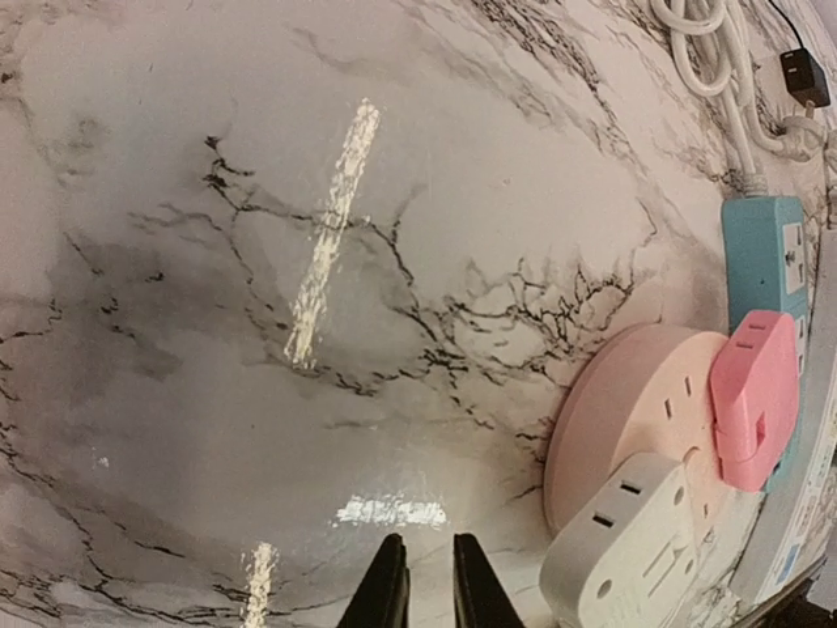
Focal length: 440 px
Pointing the fingers straight at the white plug located at [620, 568] calls for a shift of 5.0 centimeters right and 1.2 centimeters down.
The picture puts the white plug located at [620, 568] at a depth of 9.7 centimeters.
